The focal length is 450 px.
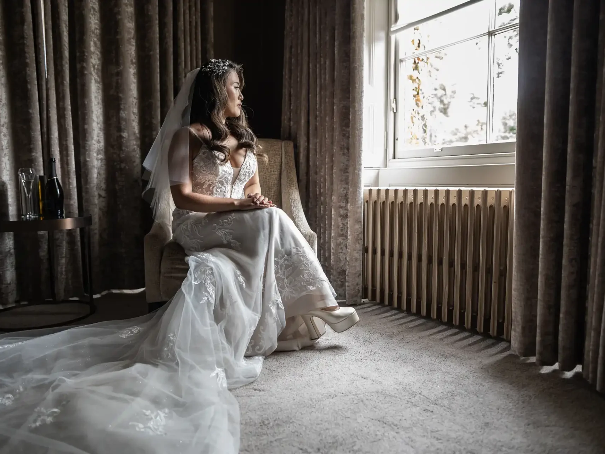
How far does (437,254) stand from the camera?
2343mm

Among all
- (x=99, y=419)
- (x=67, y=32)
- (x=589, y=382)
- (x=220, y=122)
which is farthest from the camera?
(x=67, y=32)

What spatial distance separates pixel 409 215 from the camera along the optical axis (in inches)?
97.8

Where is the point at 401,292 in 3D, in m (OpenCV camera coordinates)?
(0.58, 0.38, 2.61)

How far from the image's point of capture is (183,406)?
125cm

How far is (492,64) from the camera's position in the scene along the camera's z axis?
7.89 feet

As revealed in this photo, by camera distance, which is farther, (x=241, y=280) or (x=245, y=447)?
(x=241, y=280)

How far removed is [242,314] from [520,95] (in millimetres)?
1398

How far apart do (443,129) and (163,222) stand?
67.6 inches

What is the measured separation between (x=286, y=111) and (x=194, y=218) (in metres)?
1.28

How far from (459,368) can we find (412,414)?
1.53 ft

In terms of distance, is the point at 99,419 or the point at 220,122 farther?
the point at 220,122

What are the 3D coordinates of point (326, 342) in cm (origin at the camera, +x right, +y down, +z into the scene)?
(11, 54, 209)

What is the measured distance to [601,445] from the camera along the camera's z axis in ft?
4.06

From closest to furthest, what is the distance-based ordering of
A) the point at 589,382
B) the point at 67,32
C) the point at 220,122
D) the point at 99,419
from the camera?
the point at 99,419, the point at 589,382, the point at 220,122, the point at 67,32

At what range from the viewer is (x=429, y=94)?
2790 mm

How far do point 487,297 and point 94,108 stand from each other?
2560mm

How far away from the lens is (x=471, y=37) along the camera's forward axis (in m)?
2.49

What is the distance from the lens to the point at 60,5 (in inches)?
105

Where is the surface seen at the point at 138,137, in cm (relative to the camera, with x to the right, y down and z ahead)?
(-110, -60, 298)

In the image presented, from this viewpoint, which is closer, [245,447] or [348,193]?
[245,447]

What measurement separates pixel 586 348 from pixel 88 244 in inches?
103

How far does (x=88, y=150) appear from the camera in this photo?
2824 millimetres
